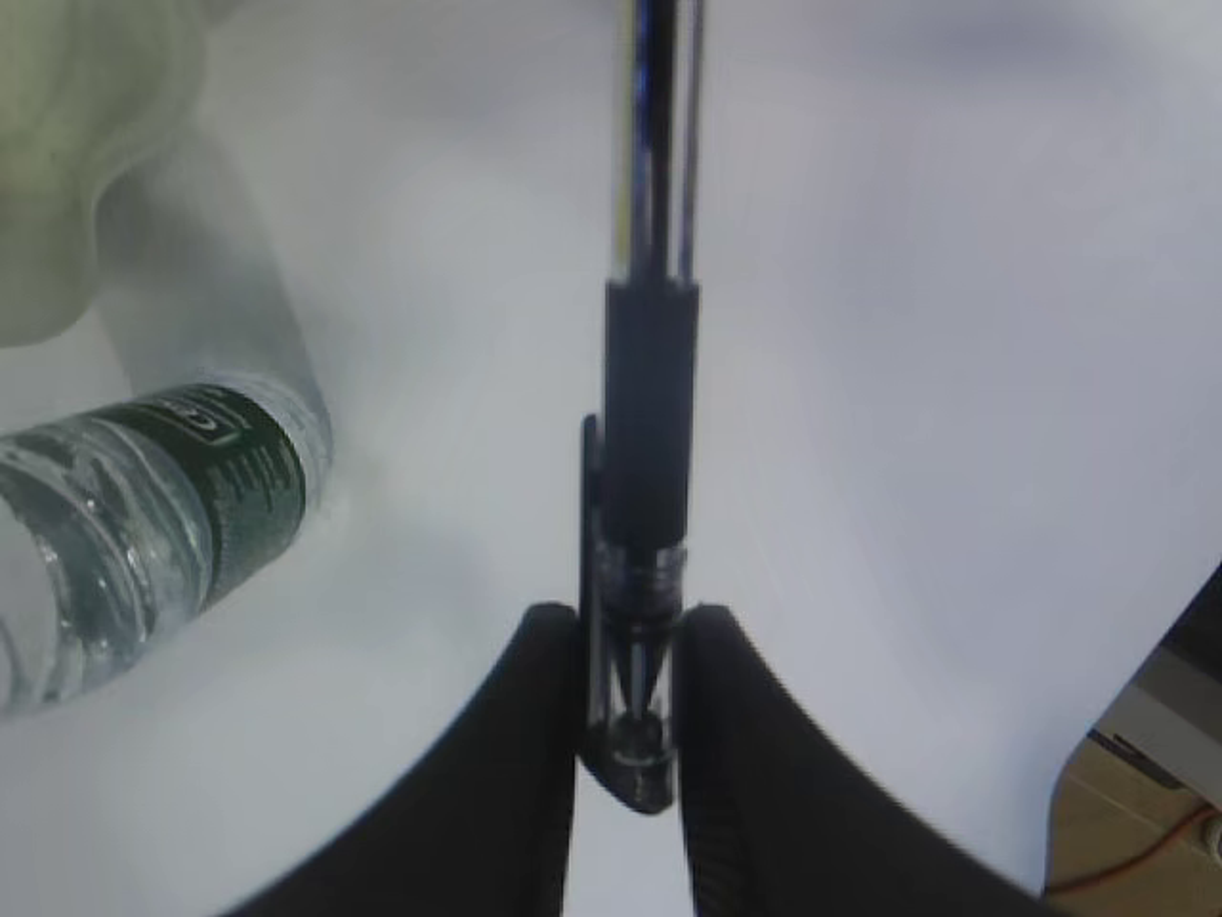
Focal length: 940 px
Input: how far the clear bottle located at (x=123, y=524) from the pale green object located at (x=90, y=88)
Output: The real-world distance between the clear bottle located at (x=123, y=524) and the pale green object located at (x=90, y=88) is approximately 15.4 cm.
